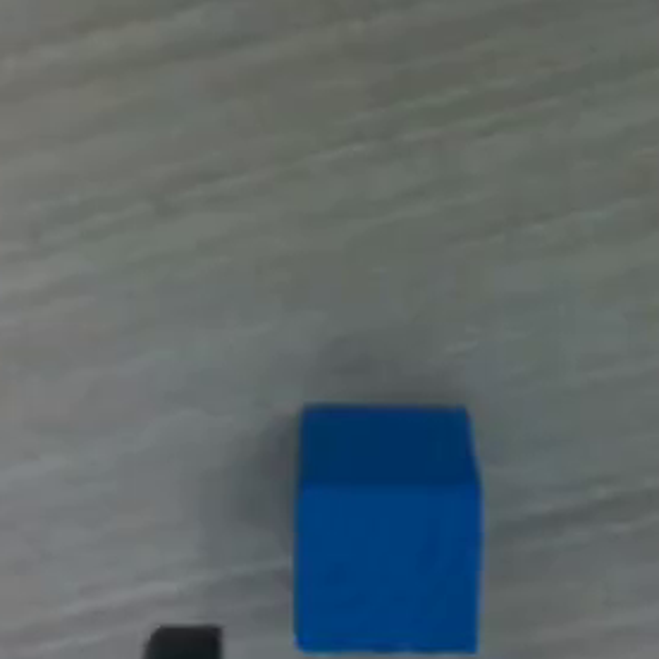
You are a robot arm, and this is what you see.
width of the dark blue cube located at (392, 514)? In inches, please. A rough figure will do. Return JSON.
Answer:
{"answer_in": 1}
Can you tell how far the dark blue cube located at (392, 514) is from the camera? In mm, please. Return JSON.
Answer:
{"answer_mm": 197}
